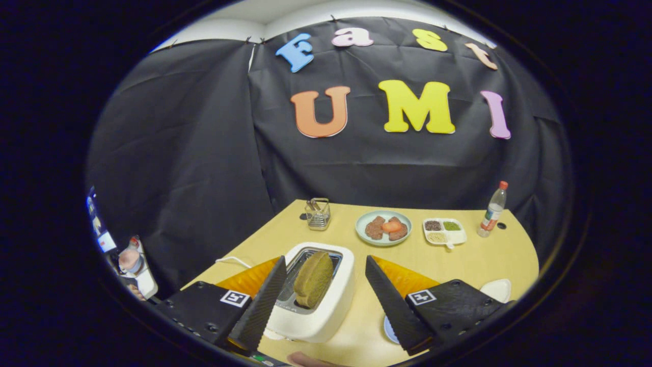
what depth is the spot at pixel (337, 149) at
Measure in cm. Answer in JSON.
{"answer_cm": 81.3}

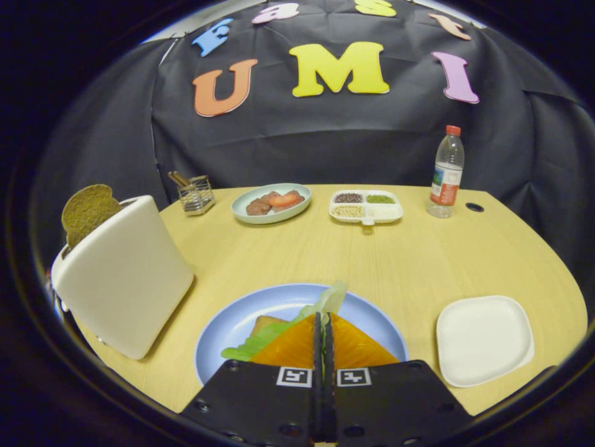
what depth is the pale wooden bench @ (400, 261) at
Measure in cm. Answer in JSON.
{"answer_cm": 27.1}

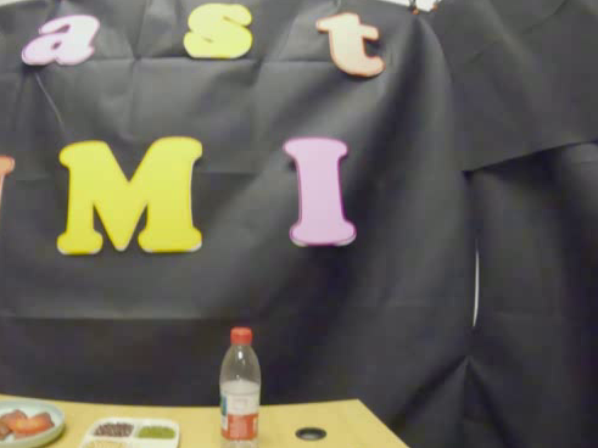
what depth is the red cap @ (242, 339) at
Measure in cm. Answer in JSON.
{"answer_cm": 54.1}

